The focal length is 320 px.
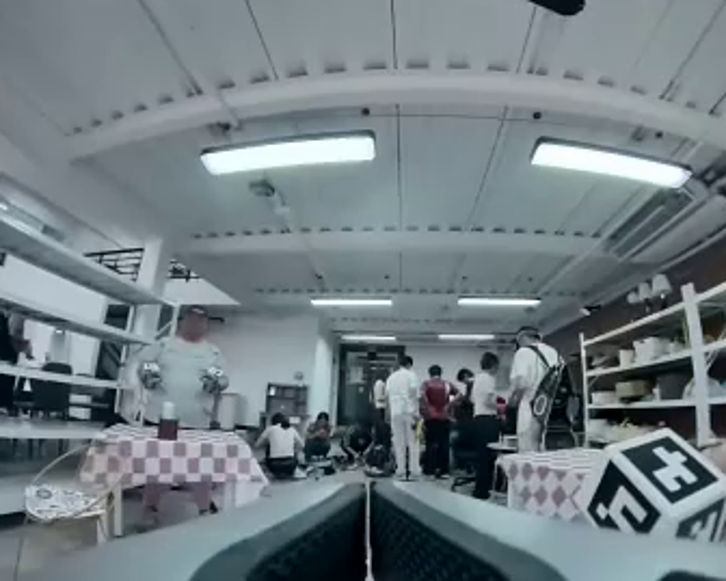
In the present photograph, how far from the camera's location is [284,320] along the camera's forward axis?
6.005 m

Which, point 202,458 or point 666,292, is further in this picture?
point 666,292

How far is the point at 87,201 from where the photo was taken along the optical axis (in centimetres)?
289.3

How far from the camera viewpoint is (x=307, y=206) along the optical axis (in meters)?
3.282

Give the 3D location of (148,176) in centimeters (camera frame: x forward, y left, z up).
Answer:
(276.1, 205.7, 113.8)

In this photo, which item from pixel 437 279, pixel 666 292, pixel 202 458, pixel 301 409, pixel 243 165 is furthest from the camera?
pixel 301 409

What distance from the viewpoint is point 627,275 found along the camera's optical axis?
394.1 cm

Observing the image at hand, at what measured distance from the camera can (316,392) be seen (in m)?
5.621

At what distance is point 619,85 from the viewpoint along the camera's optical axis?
1.594 meters

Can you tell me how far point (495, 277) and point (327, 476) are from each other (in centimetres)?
365.1

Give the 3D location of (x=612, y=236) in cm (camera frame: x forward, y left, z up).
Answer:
(315.3, -280.1, 65.9)

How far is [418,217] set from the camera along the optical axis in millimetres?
3376

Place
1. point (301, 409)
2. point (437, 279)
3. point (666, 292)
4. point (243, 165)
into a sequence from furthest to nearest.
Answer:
point (301, 409) > point (437, 279) > point (666, 292) > point (243, 165)

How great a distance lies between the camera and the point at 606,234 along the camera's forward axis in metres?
3.158

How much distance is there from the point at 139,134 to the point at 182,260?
8.453 feet

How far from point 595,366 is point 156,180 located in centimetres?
570.4

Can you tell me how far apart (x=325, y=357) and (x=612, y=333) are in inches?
179.20

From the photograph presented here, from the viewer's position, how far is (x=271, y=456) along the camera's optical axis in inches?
138.91

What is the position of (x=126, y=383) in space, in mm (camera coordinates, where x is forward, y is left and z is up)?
(2460, 2118, -794)

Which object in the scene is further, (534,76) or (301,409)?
(301,409)

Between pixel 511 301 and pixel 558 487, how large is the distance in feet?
12.611

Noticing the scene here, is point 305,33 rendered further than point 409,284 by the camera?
No

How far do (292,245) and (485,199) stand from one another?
214.6cm
